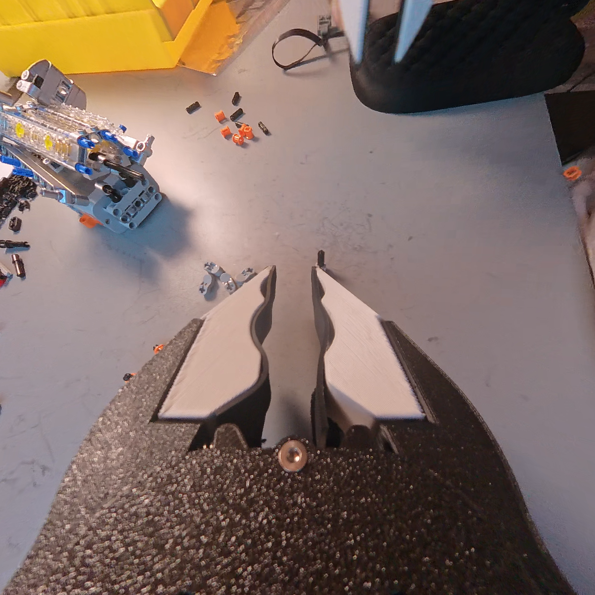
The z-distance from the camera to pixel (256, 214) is 204 millimetres.
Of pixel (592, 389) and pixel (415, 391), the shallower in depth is pixel (415, 391).
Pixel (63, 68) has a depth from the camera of 317 millimetres.
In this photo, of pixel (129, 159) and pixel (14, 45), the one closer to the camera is pixel (129, 159).
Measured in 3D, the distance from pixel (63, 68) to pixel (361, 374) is 507 millimetres.
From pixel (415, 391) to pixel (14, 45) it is 546 millimetres.
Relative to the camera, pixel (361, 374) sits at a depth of 75 millimetres.
